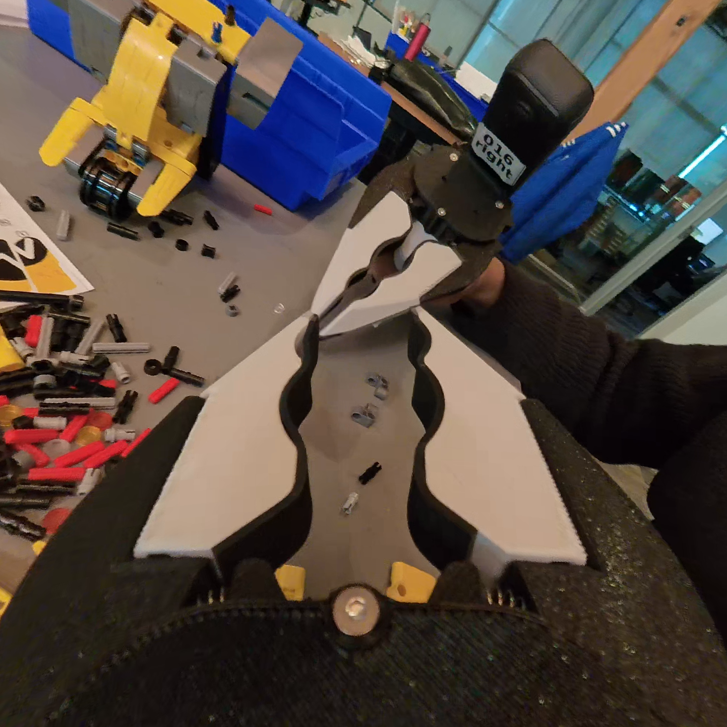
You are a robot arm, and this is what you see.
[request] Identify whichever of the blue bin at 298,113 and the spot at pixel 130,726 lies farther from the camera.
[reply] The blue bin at 298,113, I'd say.
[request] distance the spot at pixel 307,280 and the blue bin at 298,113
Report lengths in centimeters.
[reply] ~13.3 centimeters
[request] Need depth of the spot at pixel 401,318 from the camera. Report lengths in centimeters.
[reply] Depth: 35.5 centimeters.
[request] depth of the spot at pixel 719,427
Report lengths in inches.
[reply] Depth: 11.8 inches.
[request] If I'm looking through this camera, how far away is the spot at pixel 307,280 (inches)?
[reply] Estimated at 12.4 inches.
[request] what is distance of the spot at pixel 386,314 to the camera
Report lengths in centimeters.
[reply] Somewhere near 23.6 centimeters.
